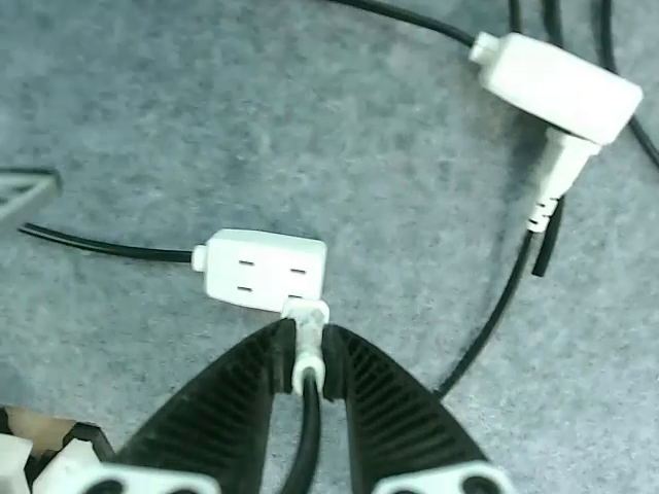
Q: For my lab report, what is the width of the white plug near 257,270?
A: Roughly 3.3cm.
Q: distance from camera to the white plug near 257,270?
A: It's roughly 19.2cm from the lens.
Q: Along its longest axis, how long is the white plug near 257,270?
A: Approximately 5.7cm.
